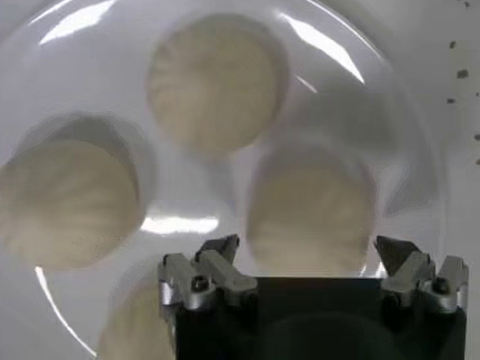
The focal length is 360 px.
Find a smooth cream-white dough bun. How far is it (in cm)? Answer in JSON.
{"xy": [62, 202], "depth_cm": 19.8}
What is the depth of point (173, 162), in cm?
24.8
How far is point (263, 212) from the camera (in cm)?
24.8
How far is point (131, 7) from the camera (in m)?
0.227
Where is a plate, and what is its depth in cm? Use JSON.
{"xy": [58, 83], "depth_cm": 23.3}
